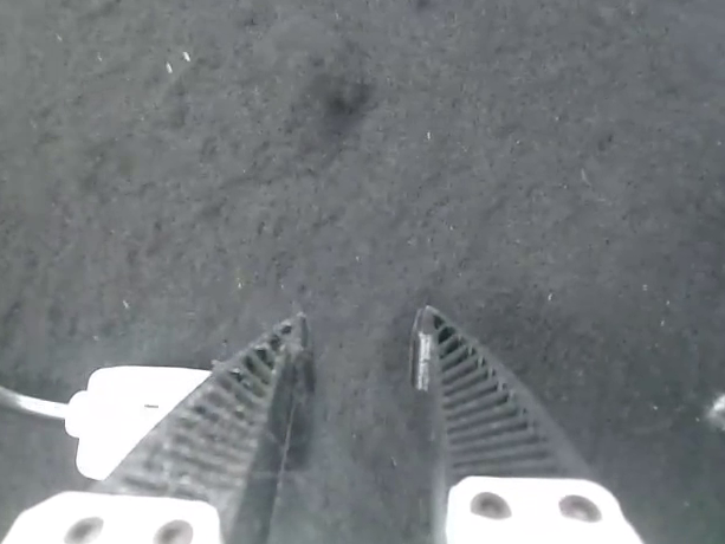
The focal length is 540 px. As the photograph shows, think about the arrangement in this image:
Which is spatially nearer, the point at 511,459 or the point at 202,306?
the point at 511,459

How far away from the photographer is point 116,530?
0.237 feet

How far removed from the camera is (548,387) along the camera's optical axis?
0.15m

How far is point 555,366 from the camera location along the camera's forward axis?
154 millimetres

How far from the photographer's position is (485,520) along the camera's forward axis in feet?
0.25

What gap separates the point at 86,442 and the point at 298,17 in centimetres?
14.5

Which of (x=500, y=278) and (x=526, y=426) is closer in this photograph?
(x=526, y=426)

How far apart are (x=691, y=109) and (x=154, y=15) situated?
17.4 cm

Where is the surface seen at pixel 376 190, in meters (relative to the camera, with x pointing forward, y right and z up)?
(0.165, 0.004, 0.025)

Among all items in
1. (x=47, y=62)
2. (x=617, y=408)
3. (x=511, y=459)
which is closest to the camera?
(x=511, y=459)

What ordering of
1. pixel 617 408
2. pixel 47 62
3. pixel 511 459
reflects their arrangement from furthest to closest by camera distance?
1. pixel 47 62
2. pixel 617 408
3. pixel 511 459

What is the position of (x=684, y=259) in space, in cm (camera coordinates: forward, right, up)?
(15.7, 9.3, 0.4)

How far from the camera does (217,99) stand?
173 millimetres

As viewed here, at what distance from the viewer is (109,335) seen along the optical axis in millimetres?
163

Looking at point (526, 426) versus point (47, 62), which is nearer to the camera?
point (526, 426)

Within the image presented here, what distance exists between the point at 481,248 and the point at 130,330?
0.11m

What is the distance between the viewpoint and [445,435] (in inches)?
3.63

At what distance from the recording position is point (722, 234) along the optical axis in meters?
0.16

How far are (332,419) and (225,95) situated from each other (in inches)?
4.22

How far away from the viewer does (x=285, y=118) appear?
171 millimetres

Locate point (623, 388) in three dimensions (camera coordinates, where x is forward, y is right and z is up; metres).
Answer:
(0.152, 0.073, -0.033)

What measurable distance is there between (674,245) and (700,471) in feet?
0.21

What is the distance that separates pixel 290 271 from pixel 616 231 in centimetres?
9.8
